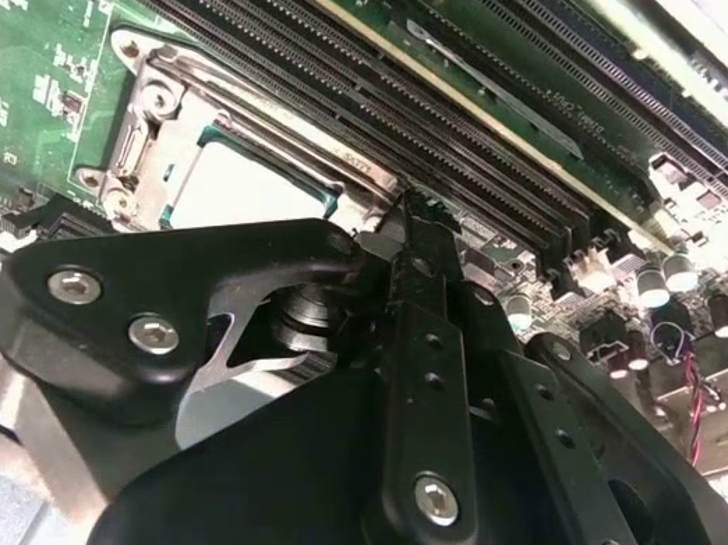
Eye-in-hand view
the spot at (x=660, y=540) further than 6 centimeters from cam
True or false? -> true
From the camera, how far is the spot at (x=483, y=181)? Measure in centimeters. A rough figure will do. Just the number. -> 15
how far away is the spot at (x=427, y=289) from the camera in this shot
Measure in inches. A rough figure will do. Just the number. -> 5
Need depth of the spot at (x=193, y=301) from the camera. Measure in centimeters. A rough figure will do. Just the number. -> 8
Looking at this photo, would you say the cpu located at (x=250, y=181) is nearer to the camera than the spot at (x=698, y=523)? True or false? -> false
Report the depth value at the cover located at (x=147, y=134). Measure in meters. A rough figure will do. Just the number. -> 0.16
